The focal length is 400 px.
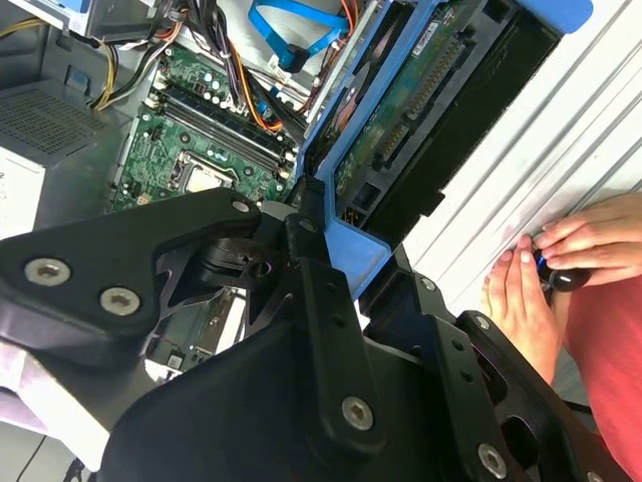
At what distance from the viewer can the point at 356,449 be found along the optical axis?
60 millimetres

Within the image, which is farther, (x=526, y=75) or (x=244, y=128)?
(x=244, y=128)

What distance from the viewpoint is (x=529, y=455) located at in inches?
3.70

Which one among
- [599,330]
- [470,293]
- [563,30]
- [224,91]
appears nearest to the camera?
[563,30]

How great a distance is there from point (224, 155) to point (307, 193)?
0.32 metres

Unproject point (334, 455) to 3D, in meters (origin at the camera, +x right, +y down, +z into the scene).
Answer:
(0.002, 0.033, 0.061)

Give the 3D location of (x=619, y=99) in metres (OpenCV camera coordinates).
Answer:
(0.312, -0.143, 0.408)

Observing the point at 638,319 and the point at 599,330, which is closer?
the point at 638,319

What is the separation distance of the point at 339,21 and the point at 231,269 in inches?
9.96

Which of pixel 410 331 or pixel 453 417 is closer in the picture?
pixel 453 417

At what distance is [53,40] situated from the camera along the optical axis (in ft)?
1.29

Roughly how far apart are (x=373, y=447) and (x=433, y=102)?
0.09 m

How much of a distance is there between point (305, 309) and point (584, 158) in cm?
47.8

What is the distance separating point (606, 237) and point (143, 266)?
0.48 metres

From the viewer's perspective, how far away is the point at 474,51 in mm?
103

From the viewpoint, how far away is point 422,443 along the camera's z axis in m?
0.07

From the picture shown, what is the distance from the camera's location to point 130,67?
0.40 metres

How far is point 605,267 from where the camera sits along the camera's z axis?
0.42 m

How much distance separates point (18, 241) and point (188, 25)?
0.38 metres

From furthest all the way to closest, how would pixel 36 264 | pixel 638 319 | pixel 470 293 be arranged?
pixel 638 319
pixel 470 293
pixel 36 264

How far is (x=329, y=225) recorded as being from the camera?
4.90 inches

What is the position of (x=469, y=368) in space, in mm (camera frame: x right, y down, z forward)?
(34, 29, 89)

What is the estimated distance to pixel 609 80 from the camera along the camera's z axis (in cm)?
40.0
